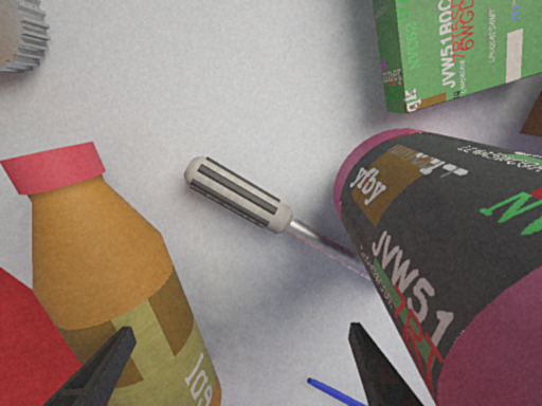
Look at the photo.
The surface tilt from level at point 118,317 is 33°.
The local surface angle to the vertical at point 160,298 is 21°.
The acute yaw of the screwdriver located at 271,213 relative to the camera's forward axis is 62°.
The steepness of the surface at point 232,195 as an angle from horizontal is 8°.
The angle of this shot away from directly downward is 22°.
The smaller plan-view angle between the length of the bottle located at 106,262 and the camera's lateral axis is 79°.
